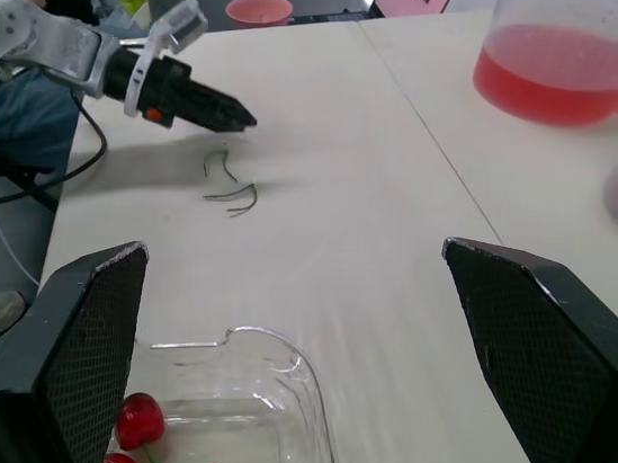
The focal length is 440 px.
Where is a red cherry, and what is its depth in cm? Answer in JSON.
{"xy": [141, 425], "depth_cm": 25.7}
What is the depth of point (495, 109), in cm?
51.7
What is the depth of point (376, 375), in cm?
30.1
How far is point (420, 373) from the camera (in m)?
0.303
